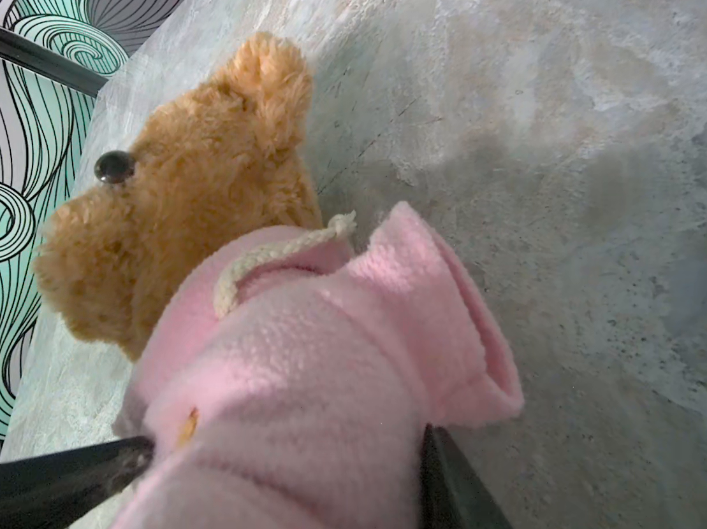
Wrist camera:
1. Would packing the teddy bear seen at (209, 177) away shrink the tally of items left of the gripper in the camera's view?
Yes
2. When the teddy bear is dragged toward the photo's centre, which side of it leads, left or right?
Right
